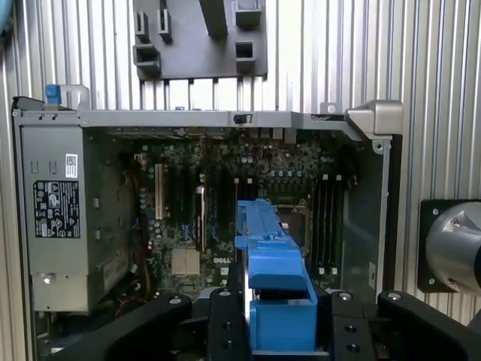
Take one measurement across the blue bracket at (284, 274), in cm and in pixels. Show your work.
Physical size ≈ 2.3 cm
Endpoints: (248, 280), (306, 271)
Size in the image = √((306 - 248)² + (280 - 271)²) = 59 px
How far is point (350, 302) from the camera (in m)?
0.11
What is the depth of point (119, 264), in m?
0.42
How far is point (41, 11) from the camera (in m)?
0.47
